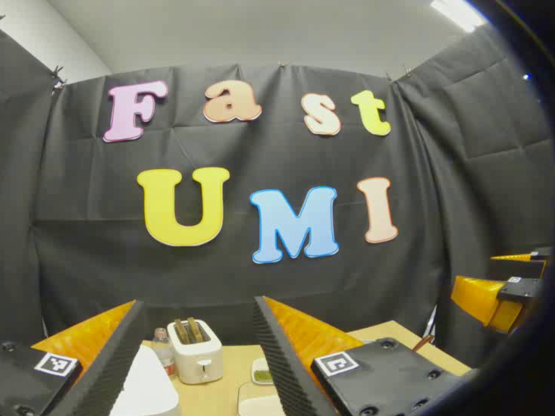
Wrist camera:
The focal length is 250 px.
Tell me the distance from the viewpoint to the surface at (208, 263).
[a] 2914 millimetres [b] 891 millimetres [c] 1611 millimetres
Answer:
[b] 891 millimetres
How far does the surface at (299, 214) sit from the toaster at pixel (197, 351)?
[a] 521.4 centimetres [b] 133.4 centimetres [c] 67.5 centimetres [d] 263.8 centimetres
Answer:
[c] 67.5 centimetres
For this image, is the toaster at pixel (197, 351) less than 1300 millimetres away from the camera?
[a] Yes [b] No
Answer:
[a] Yes
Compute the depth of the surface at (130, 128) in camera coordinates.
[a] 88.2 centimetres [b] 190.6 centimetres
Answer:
[a] 88.2 centimetres
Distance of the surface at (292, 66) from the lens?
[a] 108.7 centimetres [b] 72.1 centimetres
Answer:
[a] 108.7 centimetres
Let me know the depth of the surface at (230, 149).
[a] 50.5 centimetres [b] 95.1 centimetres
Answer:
[b] 95.1 centimetres
